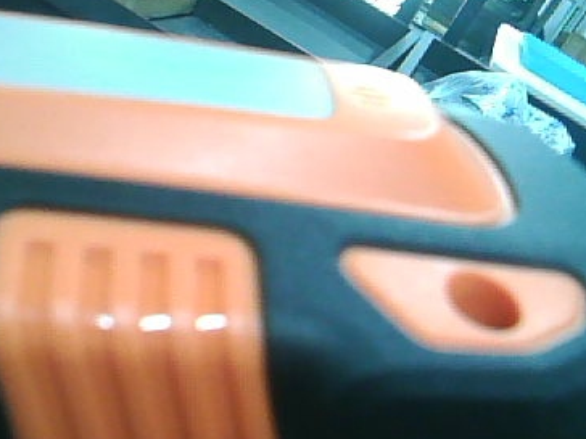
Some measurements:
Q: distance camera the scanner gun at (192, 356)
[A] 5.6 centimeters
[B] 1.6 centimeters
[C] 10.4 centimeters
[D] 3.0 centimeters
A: A
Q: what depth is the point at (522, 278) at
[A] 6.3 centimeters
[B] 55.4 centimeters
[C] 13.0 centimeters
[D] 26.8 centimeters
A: A
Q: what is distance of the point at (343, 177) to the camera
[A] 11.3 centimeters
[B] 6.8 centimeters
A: B
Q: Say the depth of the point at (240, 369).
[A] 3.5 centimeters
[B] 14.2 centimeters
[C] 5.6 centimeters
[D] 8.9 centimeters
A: C
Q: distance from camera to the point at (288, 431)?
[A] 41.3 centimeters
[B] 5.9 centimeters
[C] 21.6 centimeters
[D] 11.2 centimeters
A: B
